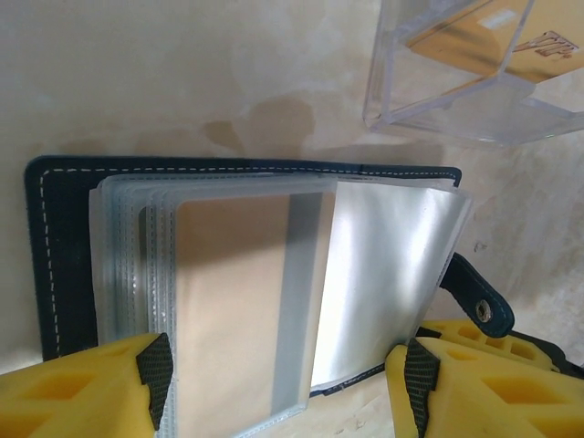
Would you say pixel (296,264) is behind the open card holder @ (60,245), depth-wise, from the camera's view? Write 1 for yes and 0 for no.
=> 1
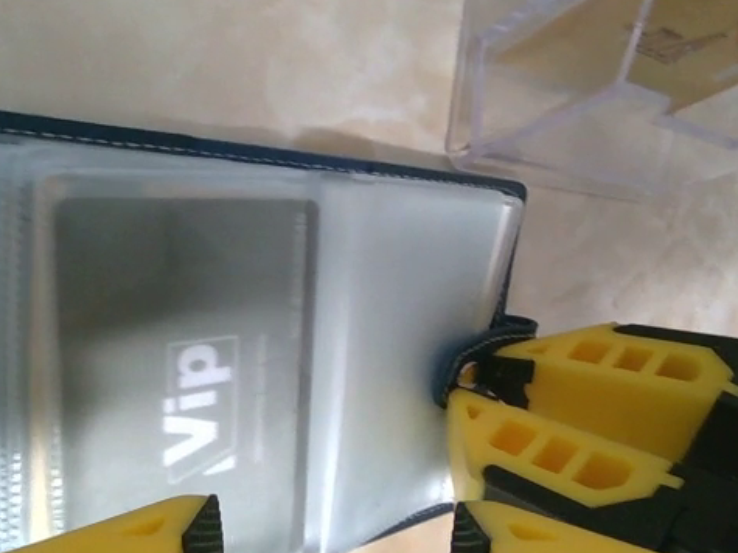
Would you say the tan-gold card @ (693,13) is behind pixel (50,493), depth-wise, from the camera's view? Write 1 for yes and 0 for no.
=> 1
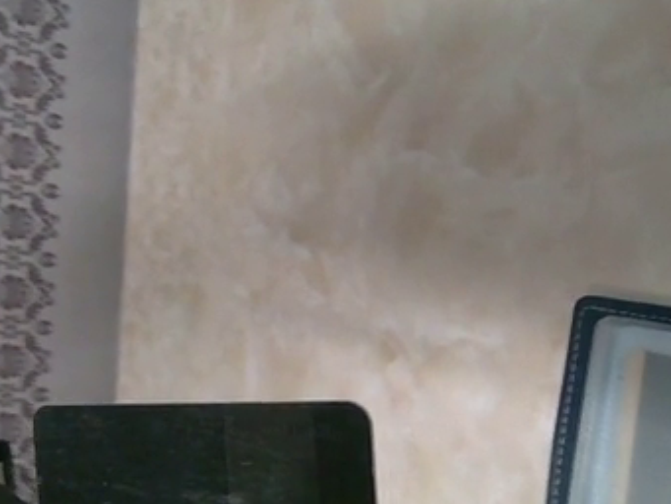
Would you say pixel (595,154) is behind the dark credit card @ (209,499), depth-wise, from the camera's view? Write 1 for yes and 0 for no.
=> 1
